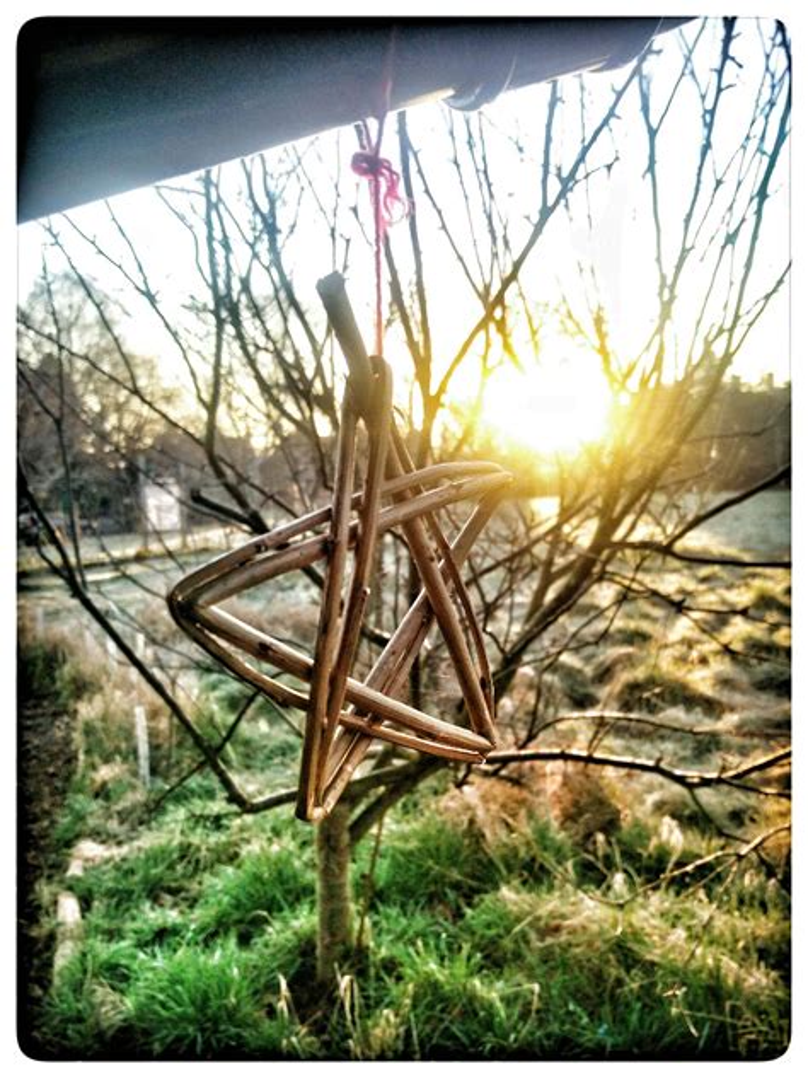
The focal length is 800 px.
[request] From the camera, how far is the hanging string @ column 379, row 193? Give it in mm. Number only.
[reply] 397
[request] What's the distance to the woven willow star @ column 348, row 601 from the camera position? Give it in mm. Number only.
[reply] 341
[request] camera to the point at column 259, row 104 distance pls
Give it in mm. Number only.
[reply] 409
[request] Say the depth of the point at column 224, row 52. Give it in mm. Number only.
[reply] 404
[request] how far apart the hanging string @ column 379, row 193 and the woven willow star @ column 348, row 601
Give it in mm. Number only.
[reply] 207
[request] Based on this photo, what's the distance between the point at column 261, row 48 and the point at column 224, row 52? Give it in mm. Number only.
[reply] 19
